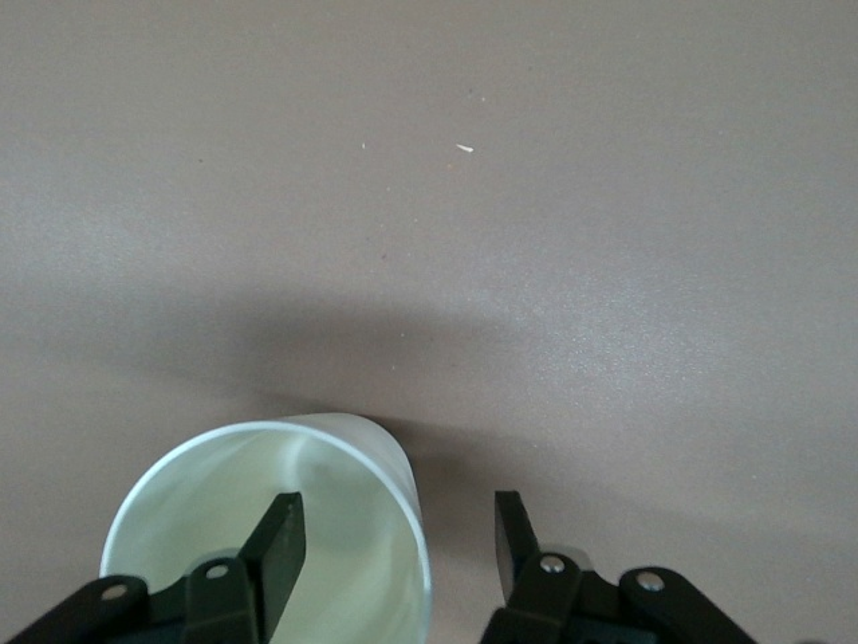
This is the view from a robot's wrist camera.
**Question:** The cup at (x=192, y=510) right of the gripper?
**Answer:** no

